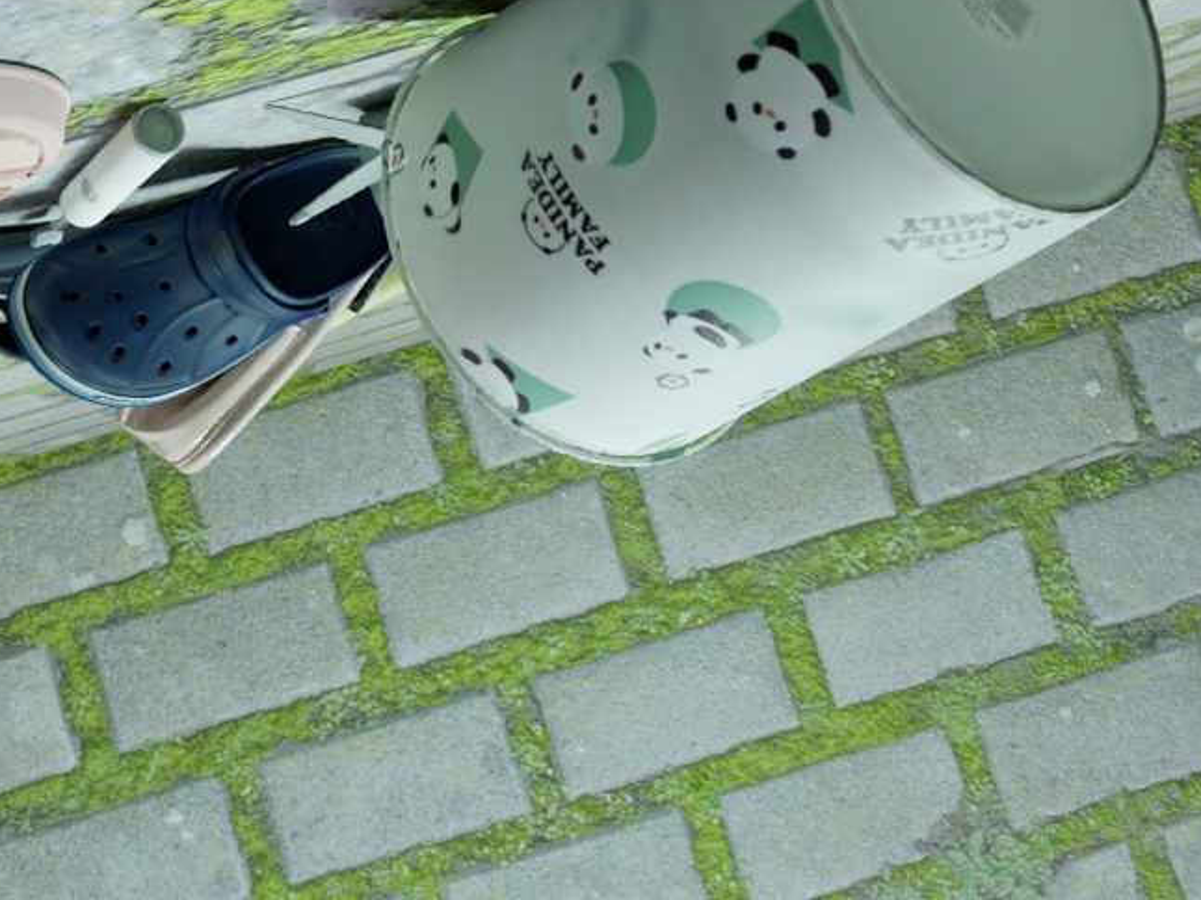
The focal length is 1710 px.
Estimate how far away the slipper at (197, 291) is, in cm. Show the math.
Opposite edges: (22, 353), (380, 212)
True size across the line of sight ≈ 21.7 cm
Size in pixels = √((380 - 22)² + (353 - 212)²) = 385 px
Distance = focal length × true size / size in pixels = 1710 × 21.7 / 385 = 96.4 cm
